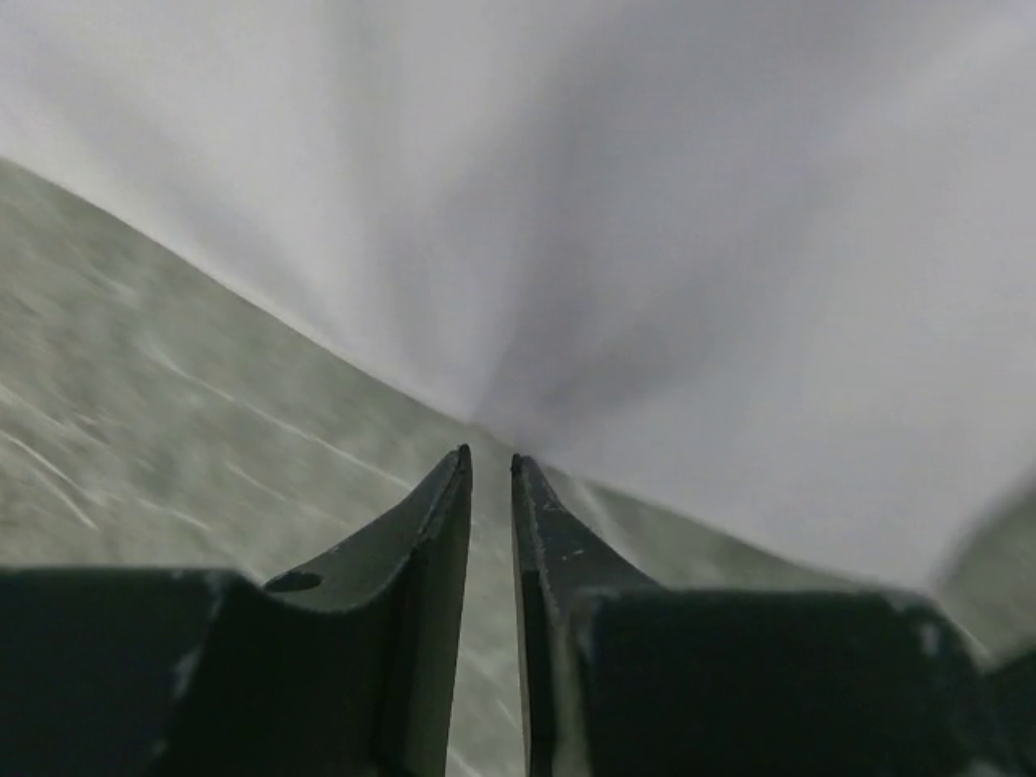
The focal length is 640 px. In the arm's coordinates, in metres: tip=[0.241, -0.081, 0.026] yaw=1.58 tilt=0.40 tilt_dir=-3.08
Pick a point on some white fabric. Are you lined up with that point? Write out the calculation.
White fabric: at (700, 246)
Spot straight below the gripper: (495, 423)
Gap right in the image ≈ 0.046 m
Gap up in the image ≈ 0.049 m
Image right, in the arm's axes = (cos(yaw), sin(yaw)) = (cos(1.58), sin(1.58)) = (-0.009, 1.000)
Image up, in the arm's axes = (-sin(yaw), cos(yaw)) = (-1.000, -0.009)
Move = gap right * image right + gap up * image up = 0.046 * (-0.009, 1.000) + 0.049 * (-1.000, -0.009) = (-0.049, 0.046) m
New position = tip + move = (0.241, -0.081) + (-0.049, 0.046) = (0.192, -0.035) m
Length of the move = sqrt((-0.049)^2 + 0.046^2) = 0.067 m
Lined up (within 0.02 m)? 0.067 >= 0.02, so no
